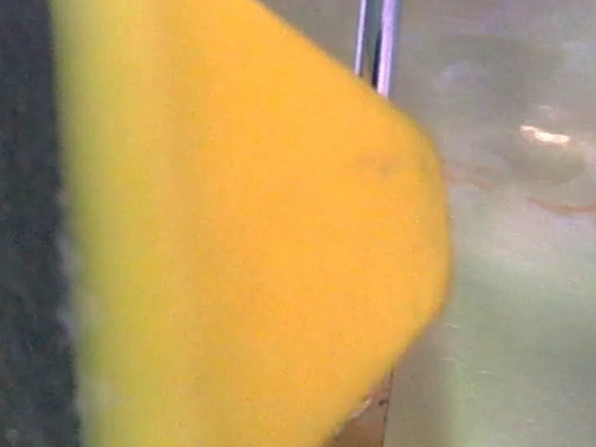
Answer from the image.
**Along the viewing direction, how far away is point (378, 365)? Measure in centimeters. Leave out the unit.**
5

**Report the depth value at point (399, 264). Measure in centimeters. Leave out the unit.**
5

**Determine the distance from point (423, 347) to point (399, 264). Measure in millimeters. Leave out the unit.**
49

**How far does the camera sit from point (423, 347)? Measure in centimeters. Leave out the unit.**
9

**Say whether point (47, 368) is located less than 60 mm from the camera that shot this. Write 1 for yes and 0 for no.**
1

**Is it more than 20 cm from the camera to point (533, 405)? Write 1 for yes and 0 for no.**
0

